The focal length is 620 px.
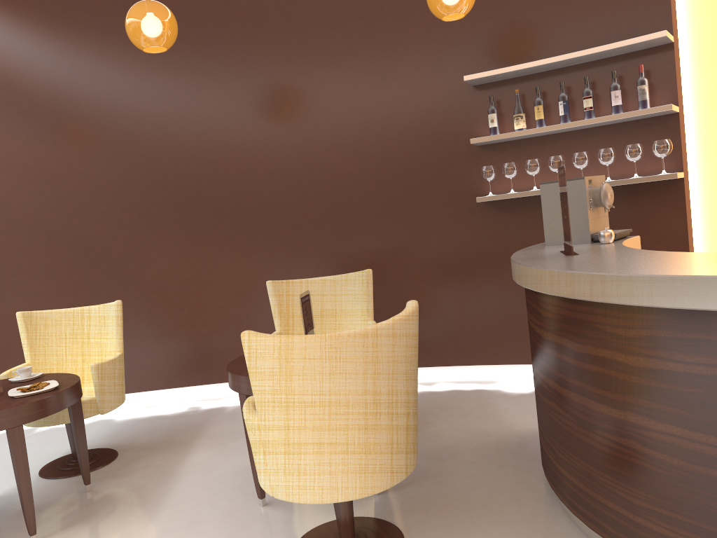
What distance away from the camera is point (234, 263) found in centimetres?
523

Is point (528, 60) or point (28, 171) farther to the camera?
point (28, 171)

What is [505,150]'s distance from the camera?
182 inches

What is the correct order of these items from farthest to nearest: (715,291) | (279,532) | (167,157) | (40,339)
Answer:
(167,157) > (40,339) > (279,532) > (715,291)

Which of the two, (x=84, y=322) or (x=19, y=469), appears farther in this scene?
(x=84, y=322)

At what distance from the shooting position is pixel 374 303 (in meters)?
5.09

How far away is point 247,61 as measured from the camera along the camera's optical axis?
16.6 feet

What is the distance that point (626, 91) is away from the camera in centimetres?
418

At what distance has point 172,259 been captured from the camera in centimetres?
525

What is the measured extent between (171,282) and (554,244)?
3.29 meters

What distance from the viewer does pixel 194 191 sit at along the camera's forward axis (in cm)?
519

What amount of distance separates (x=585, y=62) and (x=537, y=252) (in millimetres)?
1976

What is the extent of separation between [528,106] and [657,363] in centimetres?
297

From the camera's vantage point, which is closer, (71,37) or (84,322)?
(84,322)

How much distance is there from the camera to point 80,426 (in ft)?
11.6

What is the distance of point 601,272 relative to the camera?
204 cm

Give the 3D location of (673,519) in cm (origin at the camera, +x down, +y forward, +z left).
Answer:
(80, 199, -101)

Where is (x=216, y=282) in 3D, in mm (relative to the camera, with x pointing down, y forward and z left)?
(116, 5253, 1205)

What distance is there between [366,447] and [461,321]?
2764mm

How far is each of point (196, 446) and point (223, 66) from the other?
2.99 meters

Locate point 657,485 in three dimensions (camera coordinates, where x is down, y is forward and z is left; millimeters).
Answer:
(706, 2024, -973)

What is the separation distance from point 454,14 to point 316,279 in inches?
77.2

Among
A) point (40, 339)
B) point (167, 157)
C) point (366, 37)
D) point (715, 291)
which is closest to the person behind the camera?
point (715, 291)
